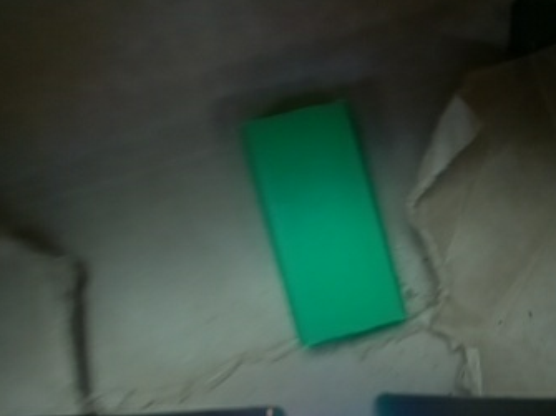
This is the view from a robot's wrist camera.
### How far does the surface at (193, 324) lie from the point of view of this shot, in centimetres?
The depth is 15.3cm.

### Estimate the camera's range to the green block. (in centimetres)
That's 15.5cm.

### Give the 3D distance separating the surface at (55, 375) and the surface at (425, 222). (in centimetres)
Estimated: 11.1cm.

